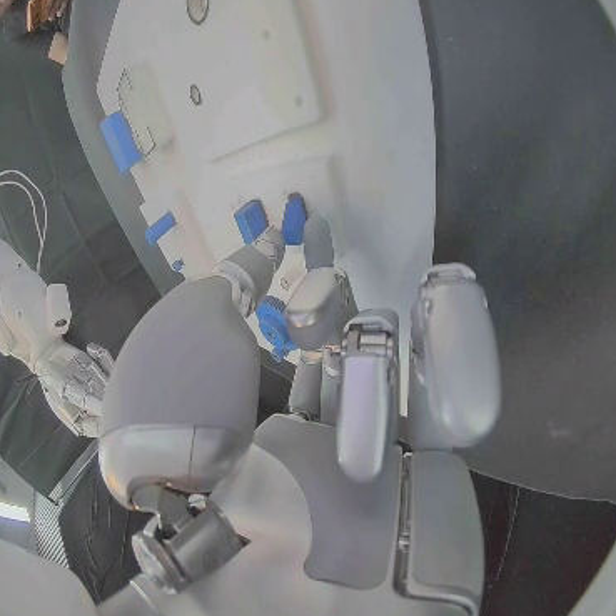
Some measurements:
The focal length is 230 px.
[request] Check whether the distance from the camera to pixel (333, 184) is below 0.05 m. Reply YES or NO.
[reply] NO
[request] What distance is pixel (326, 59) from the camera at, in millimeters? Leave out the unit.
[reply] 76
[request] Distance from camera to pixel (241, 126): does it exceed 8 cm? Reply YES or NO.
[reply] YES
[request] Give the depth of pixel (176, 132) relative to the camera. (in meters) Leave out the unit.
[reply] 0.153
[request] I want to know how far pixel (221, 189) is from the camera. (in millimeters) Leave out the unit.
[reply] 165
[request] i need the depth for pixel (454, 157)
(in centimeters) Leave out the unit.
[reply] 8.1
